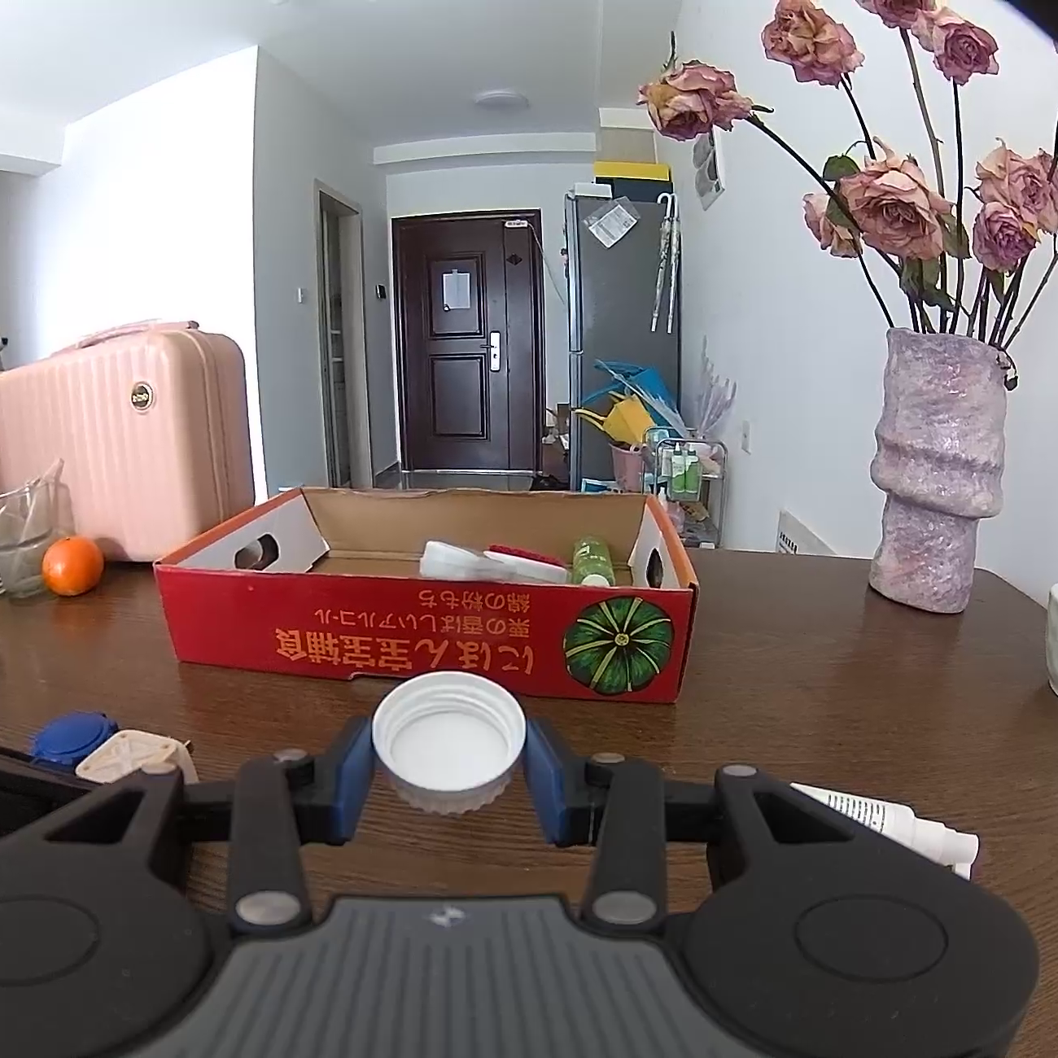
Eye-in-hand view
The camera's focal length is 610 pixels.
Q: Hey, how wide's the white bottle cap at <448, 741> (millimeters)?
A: ~33 mm
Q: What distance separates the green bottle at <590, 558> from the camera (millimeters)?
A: ~463 mm
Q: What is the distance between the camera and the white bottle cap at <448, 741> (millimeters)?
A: ~135 mm
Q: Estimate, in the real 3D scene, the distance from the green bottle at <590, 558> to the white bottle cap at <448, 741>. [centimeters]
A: ~35 cm
